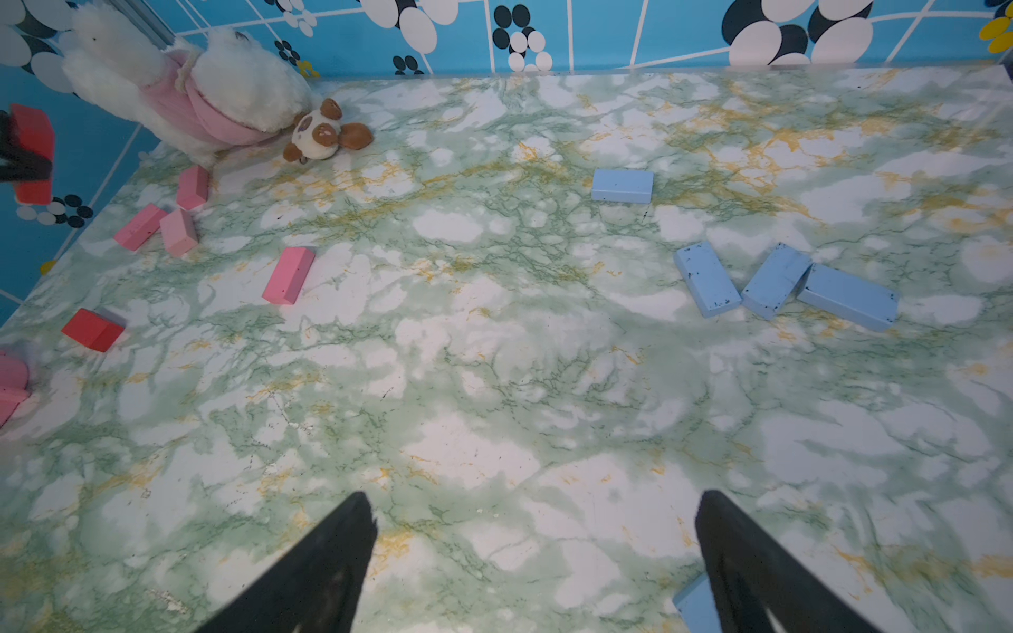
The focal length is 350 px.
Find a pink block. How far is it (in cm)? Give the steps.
Position in the image: (297, 258)
Edges: (276, 304), (302, 247)
Apparent size = sqrt((302 - 276)^2 + (304 - 247)^2) = 63 px
True size ≈ 6.4 cm
Distance = focal length * true size / apparent size = 350 * 6.4 / 63 = 35.6 cm
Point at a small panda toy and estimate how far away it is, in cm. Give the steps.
Position in the image: (314, 143)
Edges: (317, 109), (330, 155)
Apparent size = sqrt((330 - 317)^2 + (155 - 109)^2) = 48 px
True size ≈ 6.1 cm
Distance = focal length * true size / apparent size = 350 * 6.1 / 48 = 44.5 cm
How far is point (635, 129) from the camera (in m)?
0.41
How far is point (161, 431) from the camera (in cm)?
33.1
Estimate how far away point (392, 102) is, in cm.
51.0
